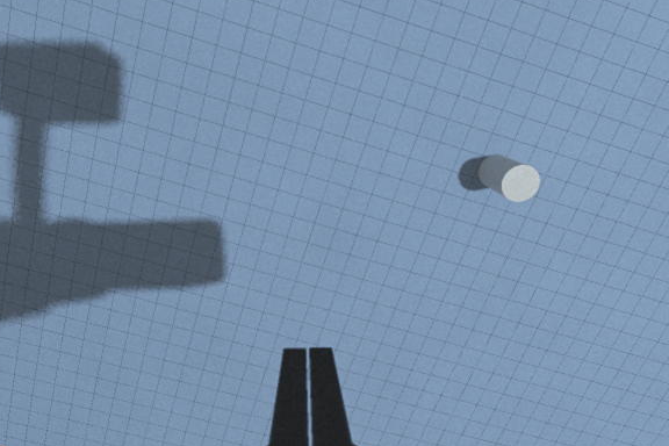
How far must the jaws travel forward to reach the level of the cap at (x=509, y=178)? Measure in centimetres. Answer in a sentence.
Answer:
The remaining forward travel before the fingers are even with the cap at (x=509, y=178) is 10.6 cm.
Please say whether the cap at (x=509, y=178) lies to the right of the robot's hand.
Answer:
Yes
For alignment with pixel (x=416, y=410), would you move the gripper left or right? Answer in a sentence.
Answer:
Compared with the jaws, pixel (x=416, y=410) is off to the right.
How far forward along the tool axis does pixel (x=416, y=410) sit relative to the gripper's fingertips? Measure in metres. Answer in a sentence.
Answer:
The approach-axis offset between the TCP and pixel (x=416, y=410) is 0.138 m.
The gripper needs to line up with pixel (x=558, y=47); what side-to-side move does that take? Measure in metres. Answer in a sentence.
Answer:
Centering the tool tip on pixel (x=558, y=47) calls for a sideways translation of 0.133 m to the right.
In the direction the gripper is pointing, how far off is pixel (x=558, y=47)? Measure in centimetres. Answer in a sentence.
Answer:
Moving straight along its axis, the tool tip reaches the level of pixel (x=558, y=47) after 13.6 cm.
